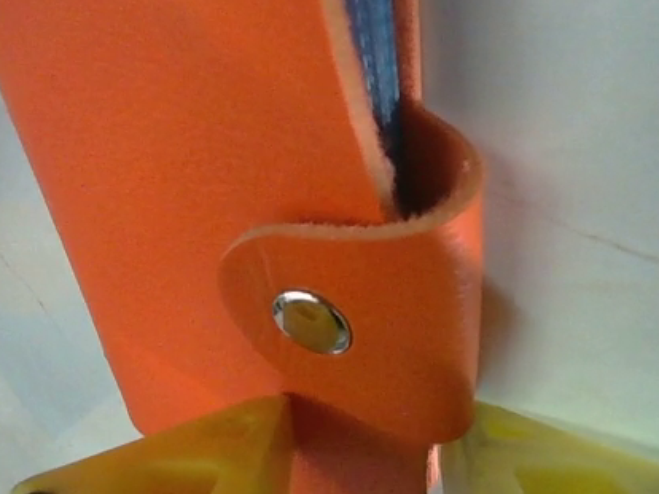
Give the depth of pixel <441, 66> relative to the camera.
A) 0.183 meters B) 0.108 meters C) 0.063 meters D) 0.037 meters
C
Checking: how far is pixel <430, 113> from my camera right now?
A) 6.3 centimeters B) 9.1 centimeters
A
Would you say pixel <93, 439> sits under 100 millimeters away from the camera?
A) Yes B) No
B
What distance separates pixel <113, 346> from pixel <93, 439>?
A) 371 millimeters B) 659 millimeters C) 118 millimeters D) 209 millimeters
C
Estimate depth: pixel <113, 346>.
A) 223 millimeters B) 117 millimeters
B
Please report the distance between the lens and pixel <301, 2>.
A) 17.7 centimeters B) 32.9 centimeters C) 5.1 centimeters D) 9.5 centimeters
C
